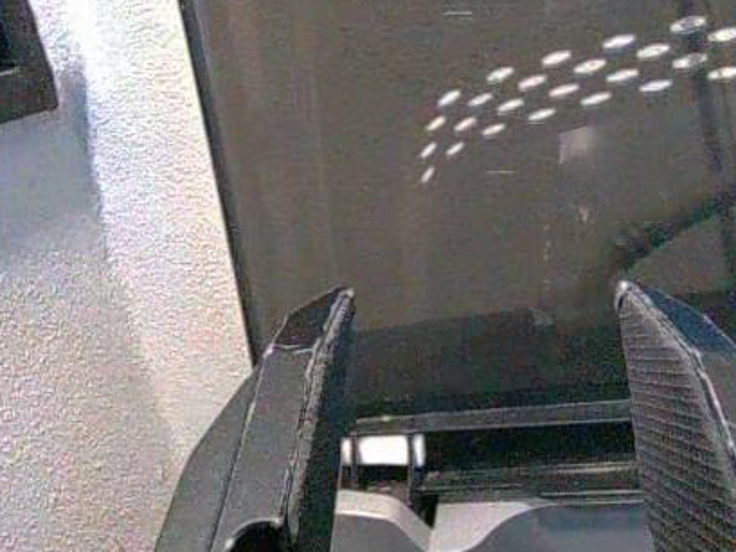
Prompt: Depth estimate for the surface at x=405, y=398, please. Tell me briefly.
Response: The camera sees the surface at x=405, y=398 at a depth of 32.0 cm.

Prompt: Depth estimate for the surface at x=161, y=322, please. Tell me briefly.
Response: The camera sees the surface at x=161, y=322 at a depth of 52.5 cm.

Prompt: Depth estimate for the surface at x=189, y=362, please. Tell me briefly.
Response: The camera sees the surface at x=189, y=362 at a depth of 53.8 cm.

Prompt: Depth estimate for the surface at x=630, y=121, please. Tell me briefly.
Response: The camera sees the surface at x=630, y=121 at a depth of 26.0 cm.

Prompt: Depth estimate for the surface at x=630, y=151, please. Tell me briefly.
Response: The camera sees the surface at x=630, y=151 at a depth of 26.5 cm.

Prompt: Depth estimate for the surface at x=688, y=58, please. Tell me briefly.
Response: The camera sees the surface at x=688, y=58 at a depth of 24.8 cm.

